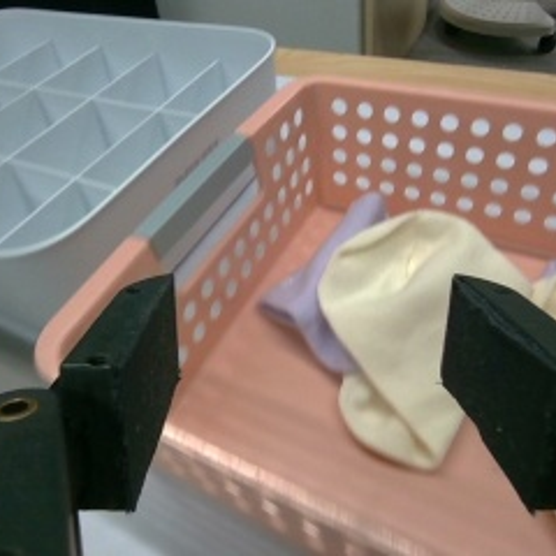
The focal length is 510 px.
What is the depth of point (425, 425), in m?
0.202
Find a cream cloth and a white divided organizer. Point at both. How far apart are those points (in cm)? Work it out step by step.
Cream cloth: at (385, 286), depth ~ 23.4 cm
White divided organizer: at (75, 107), depth ~ 34.7 cm
Offset across the image ~ 22.4 cm
Depth offset = 34.7 - 23.4 = 11.3 cm
Distance = sqrt(offset across the image**2 + depth offset**2) = sqrt(22.4**2 + 11.3**2) = 25.1 cm
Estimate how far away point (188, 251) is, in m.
0.222
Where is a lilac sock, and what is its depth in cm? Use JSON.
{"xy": [290, 304], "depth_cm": 24.1}
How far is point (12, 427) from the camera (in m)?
0.061
